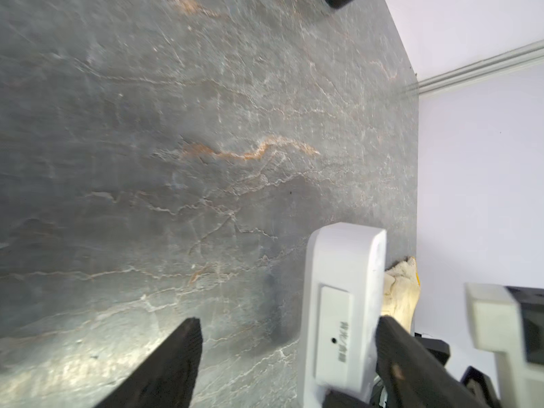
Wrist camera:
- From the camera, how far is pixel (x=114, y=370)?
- Roughly 0.136 m
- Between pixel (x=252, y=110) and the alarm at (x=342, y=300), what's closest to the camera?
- The alarm at (x=342, y=300)
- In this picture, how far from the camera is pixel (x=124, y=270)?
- Roughly 0.140 m
